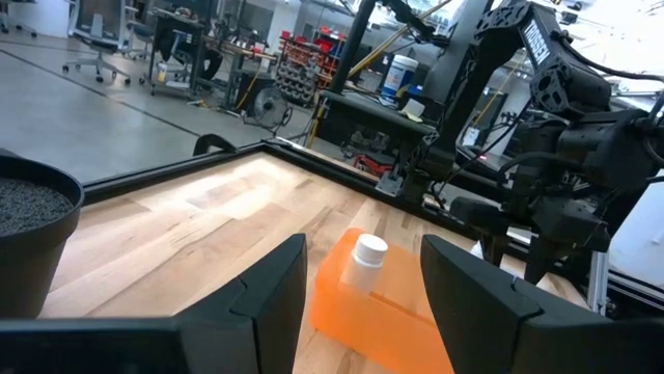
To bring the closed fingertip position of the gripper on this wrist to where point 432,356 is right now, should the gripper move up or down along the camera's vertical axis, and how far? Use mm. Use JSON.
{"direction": "down", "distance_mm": 131}

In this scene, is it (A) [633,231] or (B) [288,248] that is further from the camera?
(A) [633,231]

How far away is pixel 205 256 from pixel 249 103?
340.4 centimetres

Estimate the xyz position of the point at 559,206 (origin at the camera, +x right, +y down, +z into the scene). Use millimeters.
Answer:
(250, 17, 370)

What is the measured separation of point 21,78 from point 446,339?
391.2 centimetres

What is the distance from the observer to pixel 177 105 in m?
3.47

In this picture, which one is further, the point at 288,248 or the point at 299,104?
the point at 299,104

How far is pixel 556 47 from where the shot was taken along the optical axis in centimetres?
42.4

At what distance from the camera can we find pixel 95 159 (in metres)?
2.01

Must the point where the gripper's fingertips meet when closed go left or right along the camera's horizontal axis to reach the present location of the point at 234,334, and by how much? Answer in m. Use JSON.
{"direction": "left", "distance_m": 0.025}

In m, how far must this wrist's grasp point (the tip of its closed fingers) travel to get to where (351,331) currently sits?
0.24

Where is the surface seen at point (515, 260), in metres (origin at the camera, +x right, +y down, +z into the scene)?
(0.351, 0.136, 0.650)

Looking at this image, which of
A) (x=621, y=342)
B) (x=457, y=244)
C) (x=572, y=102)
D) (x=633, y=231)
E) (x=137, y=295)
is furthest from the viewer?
(x=633, y=231)

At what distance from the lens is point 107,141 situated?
226.0 cm

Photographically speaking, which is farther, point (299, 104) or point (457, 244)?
point (299, 104)

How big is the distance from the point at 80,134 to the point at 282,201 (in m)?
2.35

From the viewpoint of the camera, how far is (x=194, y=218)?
44.2 cm

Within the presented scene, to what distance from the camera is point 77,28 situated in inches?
112.64

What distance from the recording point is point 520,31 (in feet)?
1.66

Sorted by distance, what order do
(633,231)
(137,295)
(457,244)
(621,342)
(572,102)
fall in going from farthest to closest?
(633,231) > (457,244) > (572,102) > (137,295) > (621,342)

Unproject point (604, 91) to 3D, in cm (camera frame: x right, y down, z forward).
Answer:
(30.3, -11.1, 37.3)

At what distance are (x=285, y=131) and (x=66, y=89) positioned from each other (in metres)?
1.94

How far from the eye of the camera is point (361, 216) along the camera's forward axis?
0.61 metres

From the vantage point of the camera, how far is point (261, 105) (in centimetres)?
348.7

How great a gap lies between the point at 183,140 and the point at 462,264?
2926mm

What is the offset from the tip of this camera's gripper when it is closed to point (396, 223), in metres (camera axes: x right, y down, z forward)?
(0.107, 0.044, 0.525)

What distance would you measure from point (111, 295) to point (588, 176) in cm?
47.3
